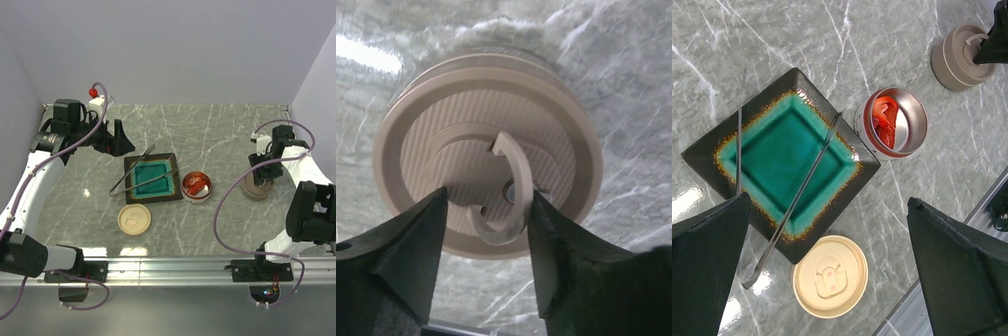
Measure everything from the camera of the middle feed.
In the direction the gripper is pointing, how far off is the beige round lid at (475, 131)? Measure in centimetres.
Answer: The gripper's remaining advance to be level with the beige round lid at (475, 131) is 1.3 centimetres.
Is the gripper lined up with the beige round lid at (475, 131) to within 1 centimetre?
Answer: nope
